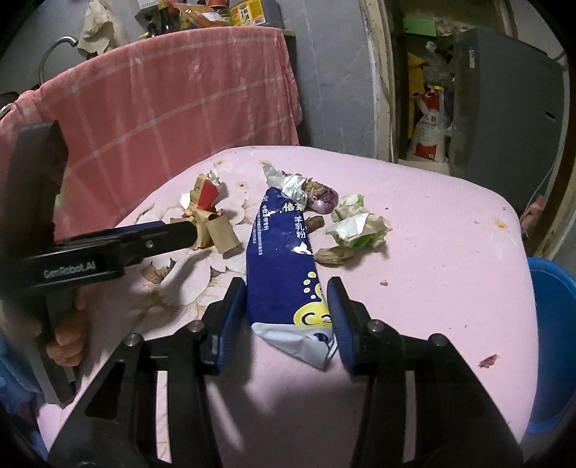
closer: the long blue packet located at (281, 259) or pixel (257, 324): pixel (257, 324)
pixel (406, 247) z-depth: 5.5 inches
camera-to-pink flowered tabletop located at (432, 252) distance: 5.1 inches
pixel (265, 246) or pixel (295, 94) nearer camera: pixel (265, 246)
measured distance the long blue packet located at (281, 259) to the pink flowered tabletop located at (432, 252): 4.2 inches
farther one between pixel (319, 96) and pixel (405, 90): pixel (405, 90)
